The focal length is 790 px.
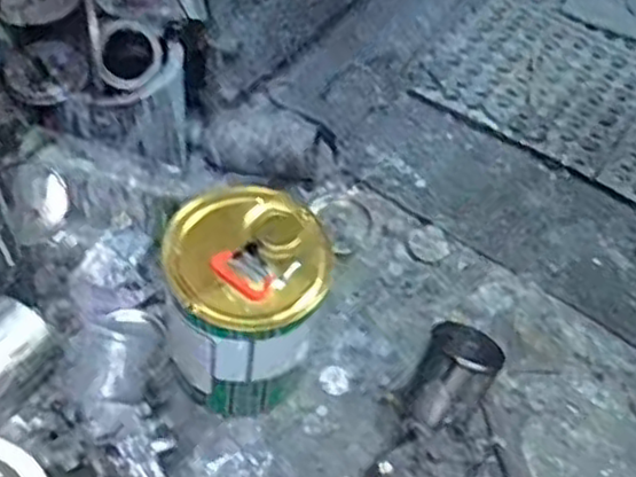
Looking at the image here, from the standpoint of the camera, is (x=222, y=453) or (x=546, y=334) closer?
(x=222, y=453)

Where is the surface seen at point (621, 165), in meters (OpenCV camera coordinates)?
(0.423, -0.102, 1.101)

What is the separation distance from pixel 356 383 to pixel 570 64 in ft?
2.114

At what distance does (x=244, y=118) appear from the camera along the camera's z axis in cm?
101.4

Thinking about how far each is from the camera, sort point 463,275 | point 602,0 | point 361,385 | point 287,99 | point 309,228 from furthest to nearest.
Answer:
point 602,0 → point 287,99 → point 463,275 → point 361,385 → point 309,228

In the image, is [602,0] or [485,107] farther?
[602,0]

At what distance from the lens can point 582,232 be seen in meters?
1.036

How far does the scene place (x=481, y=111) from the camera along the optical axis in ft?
3.781

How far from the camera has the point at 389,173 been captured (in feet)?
3.530

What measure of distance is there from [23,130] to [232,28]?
0.928ft

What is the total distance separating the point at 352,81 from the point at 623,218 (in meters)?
0.418

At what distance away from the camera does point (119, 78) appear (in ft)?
2.812

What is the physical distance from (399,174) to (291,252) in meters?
0.361

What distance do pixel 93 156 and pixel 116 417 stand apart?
0.971 ft

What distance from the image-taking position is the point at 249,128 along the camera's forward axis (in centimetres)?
99.4

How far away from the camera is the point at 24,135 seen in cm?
87.3

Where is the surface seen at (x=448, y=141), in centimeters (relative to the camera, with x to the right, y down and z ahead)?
(18.6, -13.8, 112.1)

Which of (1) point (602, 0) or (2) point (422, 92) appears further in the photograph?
(1) point (602, 0)

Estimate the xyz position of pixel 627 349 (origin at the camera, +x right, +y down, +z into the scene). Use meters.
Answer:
(0.369, 0.132, 0.942)

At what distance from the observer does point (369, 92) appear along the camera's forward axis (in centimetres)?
113.8

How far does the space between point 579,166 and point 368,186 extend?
303 millimetres

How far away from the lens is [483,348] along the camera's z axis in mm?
810

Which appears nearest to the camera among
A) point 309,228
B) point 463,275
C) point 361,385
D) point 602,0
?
point 309,228
